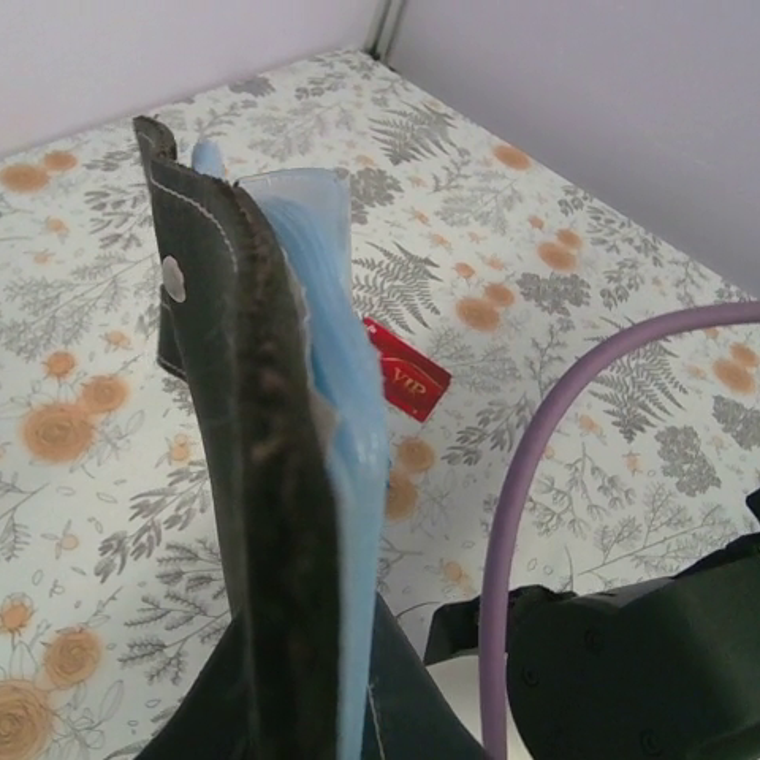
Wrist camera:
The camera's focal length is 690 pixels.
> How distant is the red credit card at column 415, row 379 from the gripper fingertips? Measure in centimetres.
45.0
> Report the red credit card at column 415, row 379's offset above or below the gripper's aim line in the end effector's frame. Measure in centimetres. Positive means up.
-15.5
